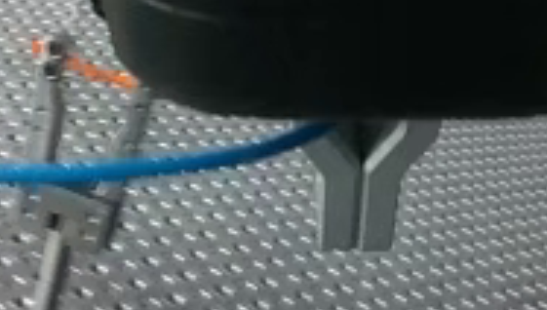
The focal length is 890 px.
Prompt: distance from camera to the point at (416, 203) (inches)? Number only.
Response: 23.2

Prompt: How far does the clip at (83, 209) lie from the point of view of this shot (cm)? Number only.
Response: 27.5

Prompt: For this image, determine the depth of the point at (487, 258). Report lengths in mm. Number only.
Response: 555

